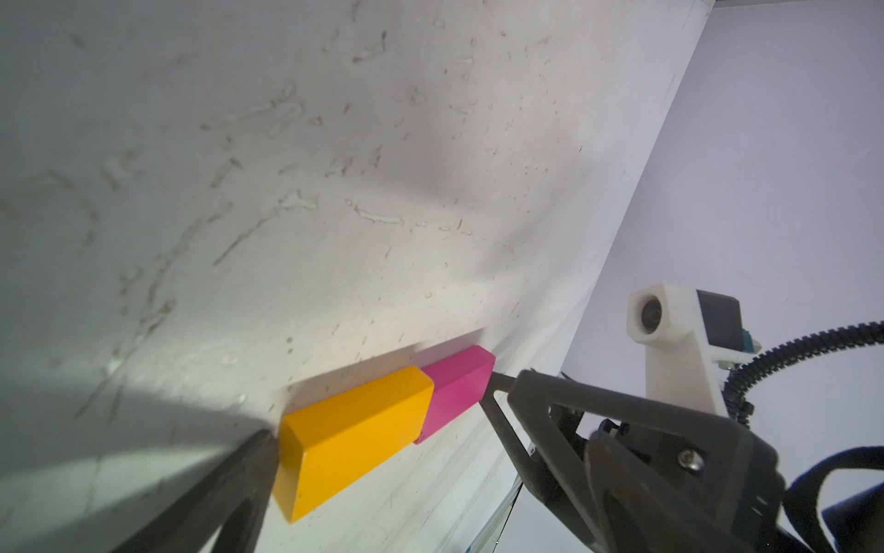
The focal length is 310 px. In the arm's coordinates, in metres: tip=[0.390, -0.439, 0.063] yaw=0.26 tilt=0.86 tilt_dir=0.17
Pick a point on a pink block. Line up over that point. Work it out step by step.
Pink block: at (462, 373)
Spot straight below the gripper: (373, 393)
Offset right in the picture: about 0.050 m
Offset up in the picture: about -0.029 m, after correcting for the viewing angle (in raw pixels, the point is above the landing spot)
Picture right, in the arm's axes = (cos(yaw), sin(yaw)) = (cos(0.26), sin(0.26)) = (0.966, 0.257)
Picture up, in the arm's axes = (-sin(yaw), cos(yaw)) = (-0.257, 0.966)
Move = offset right * picture right + offset up * picture up = 0.050 * (0.966, 0.257) + (-0.029) * (-0.257, 0.966) = (0.056, -0.015) m
Goal = tip + move = (0.390, -0.439) + (0.056, -0.015) = (0.446, -0.454) m
Length of the move = sqrt(0.056^2 + (-0.015)^2) = 0.058 m
Lined up to begin with (within 0.02 m)? 0.058 >= 0.02, so no
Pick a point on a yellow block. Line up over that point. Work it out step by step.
Yellow block: at (348, 432)
Spot straight below the gripper: (373, 393)
Offset right in the picture: about -0.015 m
Offset up in the picture: about 0.000 m
Picture right, in the arm's axes = (cos(yaw), sin(yaw)) = (cos(0.26), sin(0.26)) = (0.966, 0.257)
Picture up, in the arm's axes = (-sin(yaw), cos(yaw)) = (-0.257, 0.966)
Move = offset right * picture right + offset up * picture up = -0.015 * (0.966, 0.257) + 0.000 * (-0.257, 0.966) = (-0.014, -0.004) m
Goal = tip + move = (0.390, -0.439) + (-0.014, -0.004) = (0.376, -0.443) m
Length of the move = sqrt((-0.014)^2 + (-0.004)^2) = 0.015 m
Lined up to begin with (within 0.02 m)? 0.015 < 0.02, so yes
